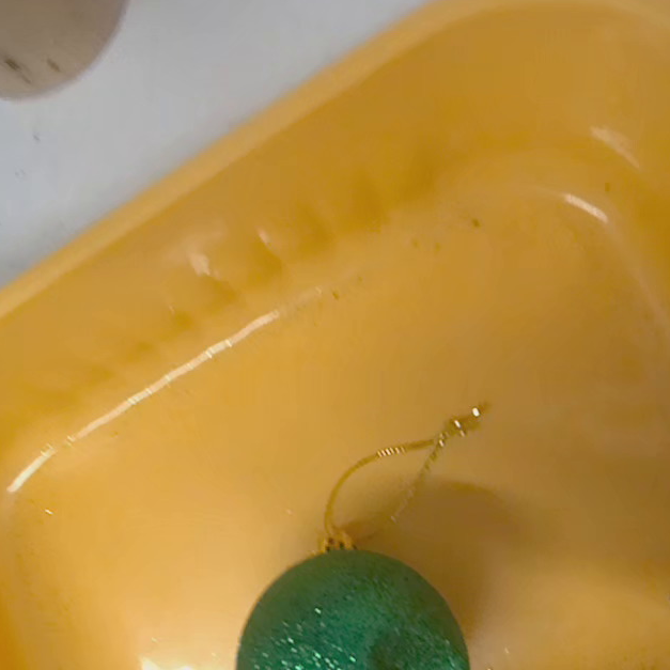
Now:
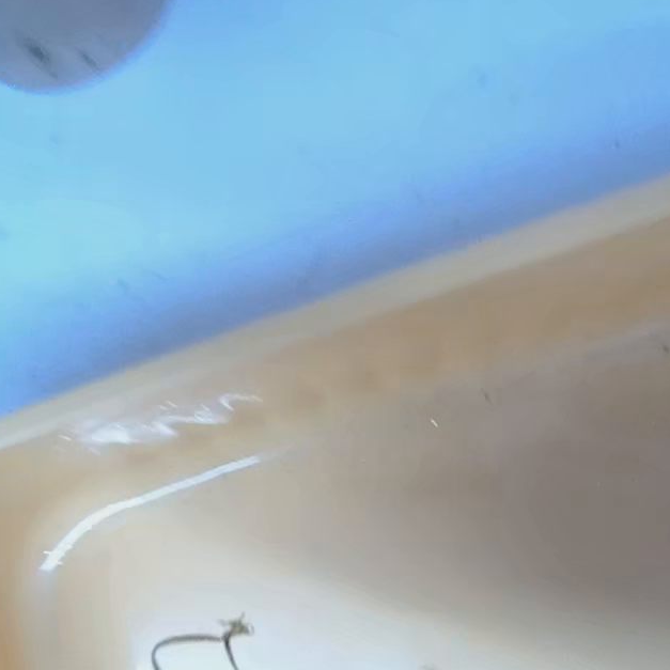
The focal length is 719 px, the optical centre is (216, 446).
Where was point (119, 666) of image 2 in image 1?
[77, 589]
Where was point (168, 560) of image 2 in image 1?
[118, 483]
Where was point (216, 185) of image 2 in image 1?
[157, 162]
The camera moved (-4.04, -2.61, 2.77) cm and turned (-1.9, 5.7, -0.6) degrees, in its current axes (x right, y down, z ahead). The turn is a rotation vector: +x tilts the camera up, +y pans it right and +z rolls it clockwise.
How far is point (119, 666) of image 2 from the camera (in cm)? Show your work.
In image 1: (77, 589)
Lens distortion: small, but non-square pixels can throw off triangulation
Depth by eye: about 19.9 cm
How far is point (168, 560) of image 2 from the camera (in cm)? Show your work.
In image 1: (118, 483)
Lens distortion: small, but non-square pixels can throw off triangulation
Depth by eye: about 19.6 cm
